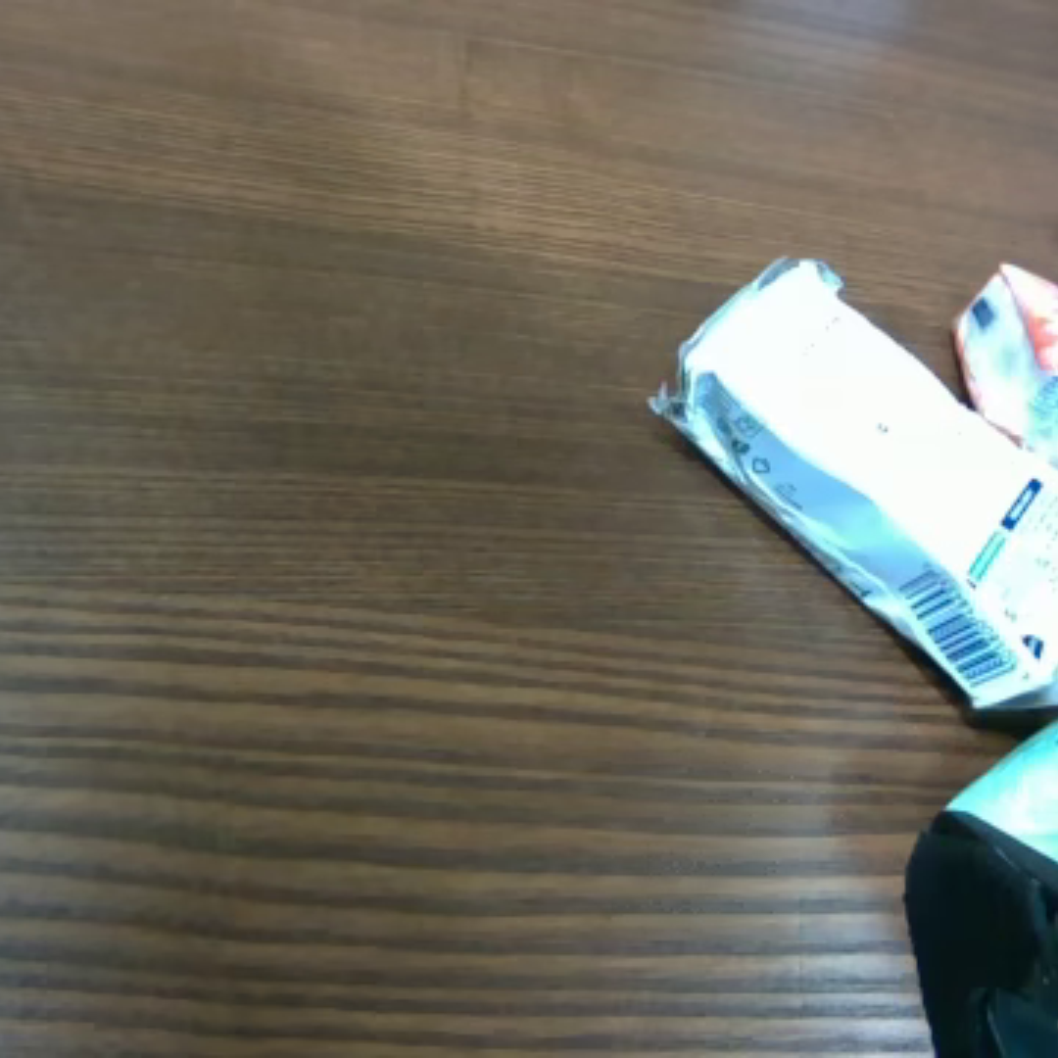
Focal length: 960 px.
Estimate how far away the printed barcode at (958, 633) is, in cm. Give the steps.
Actual span ≈ 2.9 cm
Endpoints: (914, 579), (994, 677)
Span in the image = √((994 - 914)² + (677 - 579)²) = 127 px
Distance = focal length · actual span / span in the image = 960 · 2.9 / 127 = 21.9 cm
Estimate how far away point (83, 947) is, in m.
0.174
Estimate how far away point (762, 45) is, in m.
0.376
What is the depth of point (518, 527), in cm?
23.9
